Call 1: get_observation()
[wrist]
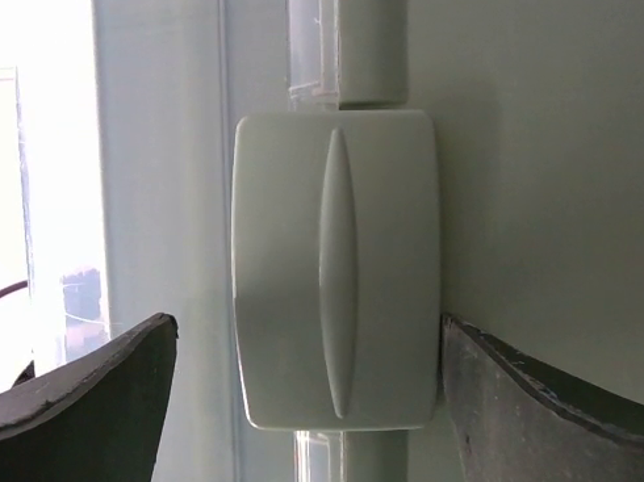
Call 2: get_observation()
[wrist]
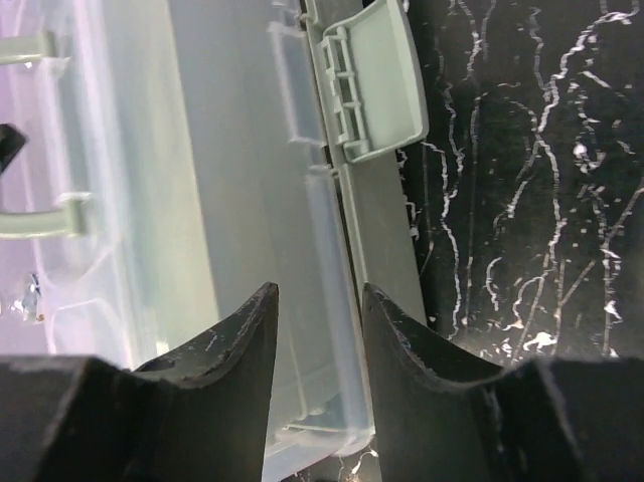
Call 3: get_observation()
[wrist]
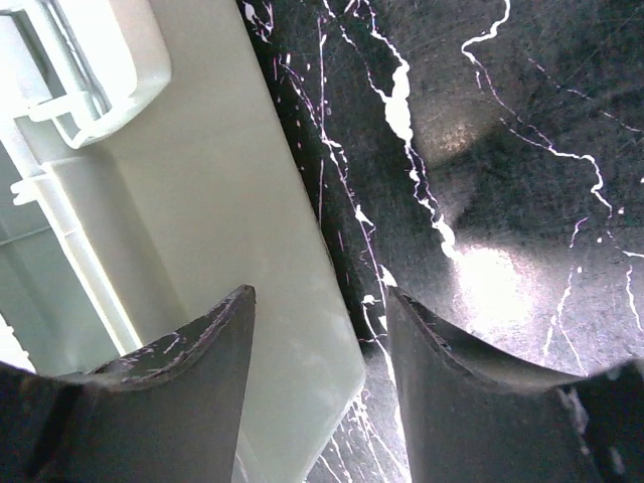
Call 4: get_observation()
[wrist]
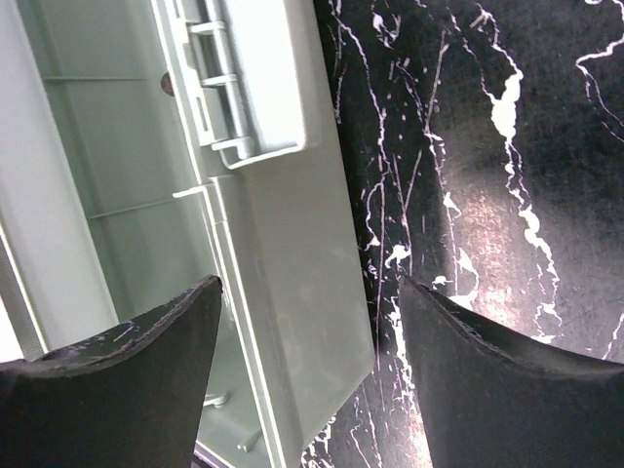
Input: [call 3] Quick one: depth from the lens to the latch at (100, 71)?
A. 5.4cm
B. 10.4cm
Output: B. 10.4cm
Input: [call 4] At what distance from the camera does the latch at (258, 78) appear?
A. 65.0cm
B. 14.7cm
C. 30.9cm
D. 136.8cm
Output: B. 14.7cm
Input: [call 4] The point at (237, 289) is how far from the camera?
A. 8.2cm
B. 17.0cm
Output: B. 17.0cm
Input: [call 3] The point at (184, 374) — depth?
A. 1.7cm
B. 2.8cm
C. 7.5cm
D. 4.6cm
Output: C. 7.5cm
